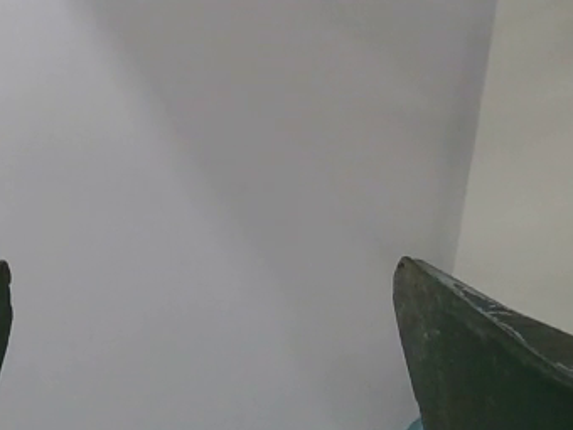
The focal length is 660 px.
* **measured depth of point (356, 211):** 0.67m
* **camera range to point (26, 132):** 0.56m
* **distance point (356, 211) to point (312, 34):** 0.18m
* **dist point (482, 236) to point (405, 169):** 0.10m
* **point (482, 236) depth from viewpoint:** 0.65m
